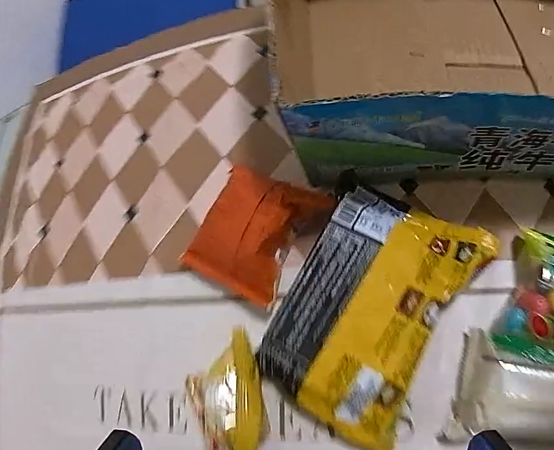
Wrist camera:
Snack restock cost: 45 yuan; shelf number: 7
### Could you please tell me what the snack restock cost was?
45 yuan

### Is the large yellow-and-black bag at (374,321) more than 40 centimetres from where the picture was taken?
No.

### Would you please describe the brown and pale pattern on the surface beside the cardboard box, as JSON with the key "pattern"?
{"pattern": "diamonds"}

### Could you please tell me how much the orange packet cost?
Can't tell from the photo.

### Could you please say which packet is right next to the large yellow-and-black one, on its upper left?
The orange packet is next to the large yellow-and-black one, on its upper left.

